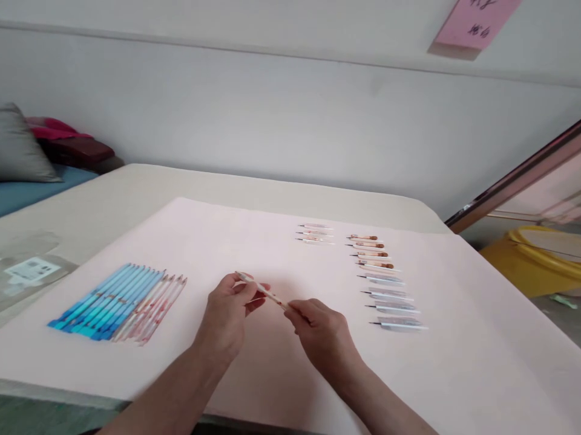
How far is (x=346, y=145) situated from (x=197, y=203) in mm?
589

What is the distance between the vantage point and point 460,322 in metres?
0.41

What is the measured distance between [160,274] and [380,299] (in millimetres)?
460

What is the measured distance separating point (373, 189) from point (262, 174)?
461mm

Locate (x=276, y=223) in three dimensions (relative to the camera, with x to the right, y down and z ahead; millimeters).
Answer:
(-45, 23, 576)

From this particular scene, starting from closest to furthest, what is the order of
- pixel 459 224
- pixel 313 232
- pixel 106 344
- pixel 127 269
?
1. pixel 106 344
2. pixel 127 269
3. pixel 313 232
4. pixel 459 224

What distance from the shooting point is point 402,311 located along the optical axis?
40.3 cm

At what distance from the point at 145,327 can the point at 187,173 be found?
2.099 feet

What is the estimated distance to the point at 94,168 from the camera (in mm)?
666

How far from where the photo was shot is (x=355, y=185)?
80.4cm

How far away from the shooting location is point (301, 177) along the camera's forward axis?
0.80 metres

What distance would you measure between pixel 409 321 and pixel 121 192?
0.87m

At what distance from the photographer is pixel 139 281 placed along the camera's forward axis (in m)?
0.35

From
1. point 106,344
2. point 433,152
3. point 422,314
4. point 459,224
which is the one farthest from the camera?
point 459,224

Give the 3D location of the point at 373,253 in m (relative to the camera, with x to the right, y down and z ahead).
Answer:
(0.213, 0.125, 0.531)

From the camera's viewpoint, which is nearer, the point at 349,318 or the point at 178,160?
the point at 349,318

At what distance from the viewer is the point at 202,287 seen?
361 mm

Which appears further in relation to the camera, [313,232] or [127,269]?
[313,232]

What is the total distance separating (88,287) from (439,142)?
1122 millimetres

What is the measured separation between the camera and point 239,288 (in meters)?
0.29

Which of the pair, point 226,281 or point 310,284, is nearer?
point 226,281

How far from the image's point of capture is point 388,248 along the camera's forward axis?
1.835 ft

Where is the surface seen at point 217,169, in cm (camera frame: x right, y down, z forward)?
(-31.4, -27.1, 78.3)
